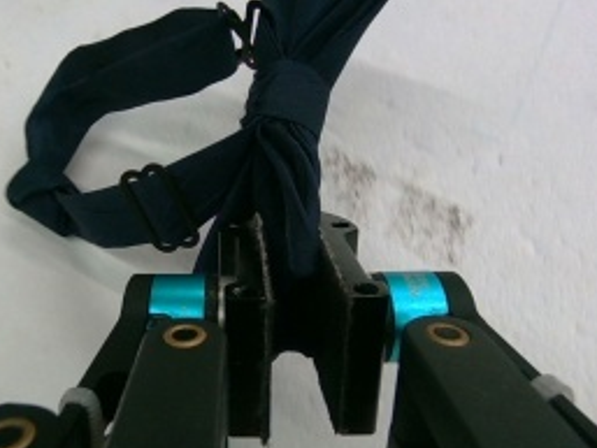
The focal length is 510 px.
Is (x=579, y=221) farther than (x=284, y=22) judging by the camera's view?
Yes

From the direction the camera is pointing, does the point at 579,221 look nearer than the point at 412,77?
Yes

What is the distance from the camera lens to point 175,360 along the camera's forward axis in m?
0.061

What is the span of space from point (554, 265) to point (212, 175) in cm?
10.8

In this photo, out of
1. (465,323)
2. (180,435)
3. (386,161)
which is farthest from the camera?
(386,161)

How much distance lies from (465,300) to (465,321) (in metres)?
0.010

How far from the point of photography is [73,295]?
14.2cm

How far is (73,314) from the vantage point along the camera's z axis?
0.139 metres

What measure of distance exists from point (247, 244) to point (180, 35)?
64 mm

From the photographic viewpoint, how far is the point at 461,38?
8.29 inches

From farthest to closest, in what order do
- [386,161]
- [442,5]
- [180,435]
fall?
[442,5] → [386,161] → [180,435]

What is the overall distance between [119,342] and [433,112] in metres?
0.149

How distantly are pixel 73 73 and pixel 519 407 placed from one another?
145mm

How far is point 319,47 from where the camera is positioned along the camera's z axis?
0.357ft

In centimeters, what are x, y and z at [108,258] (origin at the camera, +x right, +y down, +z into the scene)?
(-5.9, 1.1, 14.9)

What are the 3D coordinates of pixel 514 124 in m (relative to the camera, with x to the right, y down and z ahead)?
(0.074, -0.035, 0.187)

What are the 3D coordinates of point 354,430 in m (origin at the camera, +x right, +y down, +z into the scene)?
(0.009, 0.034, 0.085)

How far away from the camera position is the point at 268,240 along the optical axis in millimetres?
97

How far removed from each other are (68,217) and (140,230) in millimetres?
36

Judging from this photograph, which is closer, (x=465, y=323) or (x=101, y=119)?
(x=465, y=323)

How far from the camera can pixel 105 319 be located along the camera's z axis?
13.9 cm

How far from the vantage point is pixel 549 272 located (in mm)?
157

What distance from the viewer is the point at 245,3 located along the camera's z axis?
8.56 inches
